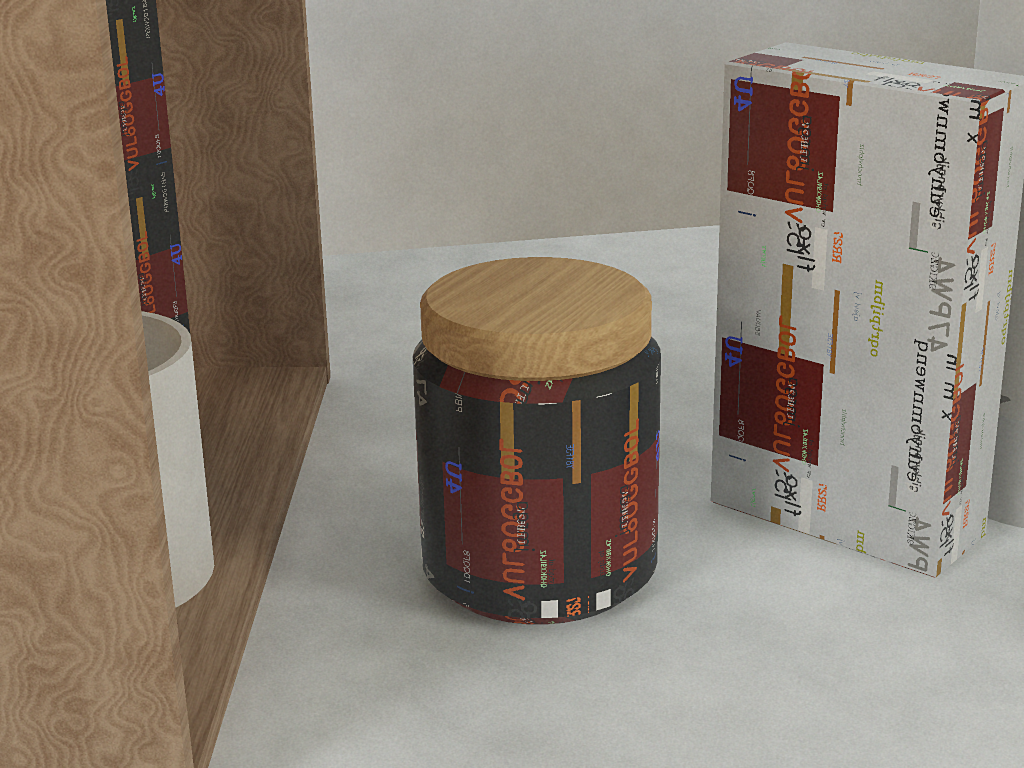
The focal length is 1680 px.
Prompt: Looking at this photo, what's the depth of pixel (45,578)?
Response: 41.3 centimeters

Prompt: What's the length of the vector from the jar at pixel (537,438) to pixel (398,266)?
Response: 35.9 centimeters

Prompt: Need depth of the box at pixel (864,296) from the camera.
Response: 53.3 centimeters

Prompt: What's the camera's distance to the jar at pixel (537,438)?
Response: 49.7 centimeters

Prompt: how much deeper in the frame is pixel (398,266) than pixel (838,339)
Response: 29.7 centimeters

